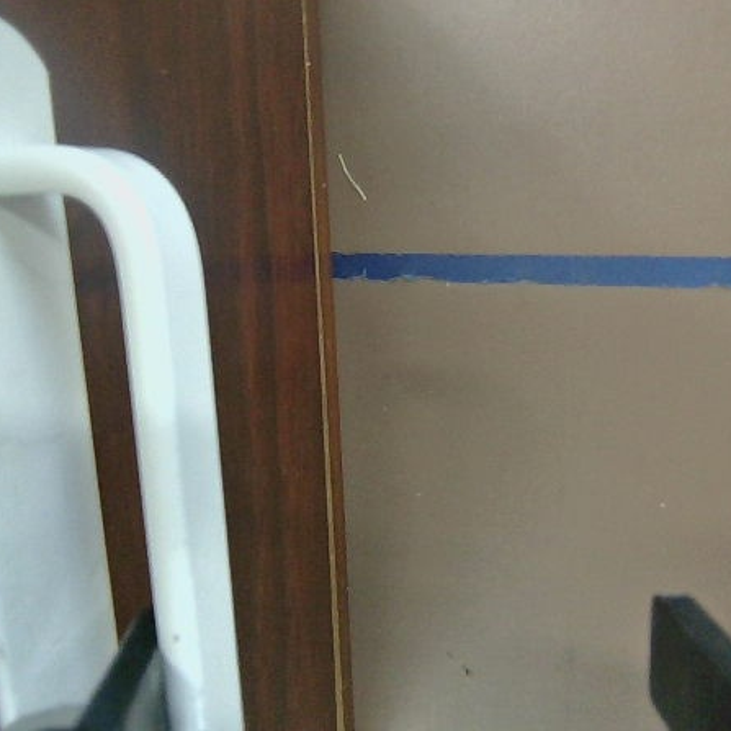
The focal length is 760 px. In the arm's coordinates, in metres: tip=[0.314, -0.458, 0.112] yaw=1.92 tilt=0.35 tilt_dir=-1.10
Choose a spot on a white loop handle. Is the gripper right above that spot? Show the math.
White loop handle: pixel (141, 403)
Spot straight below the gripper: (503, 461)
Gap right in the picture: about -0.030 m
Gap up in the picture: about 0.056 m
Picture right, in the arm's axes = (cos(yaw), sin(yaw)) = (cos(1.92), sin(1.92)) = (-0.342, 0.940)
Picture up, in the arm's axes = (-sin(yaw), cos(yaw)) = (-0.940, -0.342)
Move = gap right * picture right + gap up * picture up = -0.030 * (-0.342, 0.940) + 0.056 * (-0.940, -0.342) = (-0.042, -0.047) m
Goal = tip + move = (0.314, -0.458) + (-0.042, -0.047) = (0.272, -0.505) m
Distance to move = sqrt((-0.042)^2 + (-0.047)^2) = 0.063 m
Lined up (within 0.02 m)? 0.063 >= 0.02, so no
